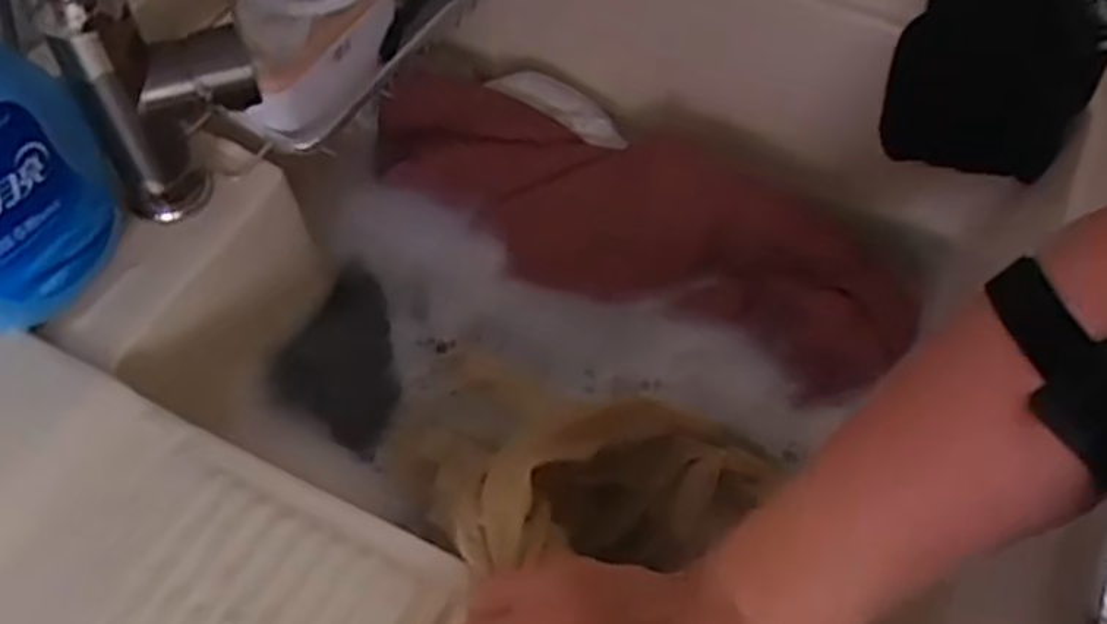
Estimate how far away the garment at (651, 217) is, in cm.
66.1
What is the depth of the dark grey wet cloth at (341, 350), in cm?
59.6
